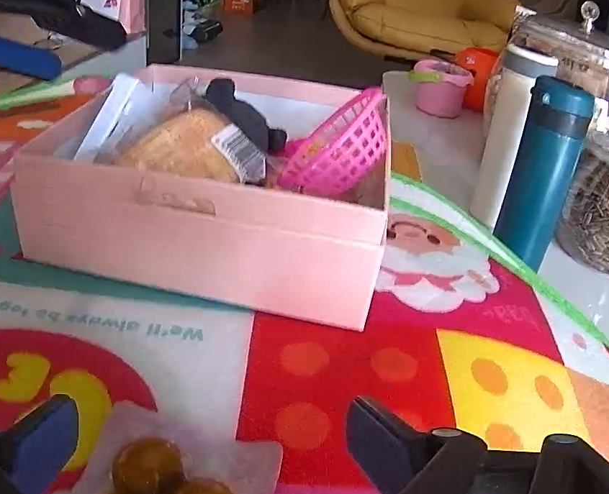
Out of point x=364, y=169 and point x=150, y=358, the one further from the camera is point x=364, y=169.
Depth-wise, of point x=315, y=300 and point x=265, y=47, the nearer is point x=315, y=300.
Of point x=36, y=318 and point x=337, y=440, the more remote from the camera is point x=36, y=318.
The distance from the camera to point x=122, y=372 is 22.8 cm.
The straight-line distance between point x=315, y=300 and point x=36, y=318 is 14.3 cm.
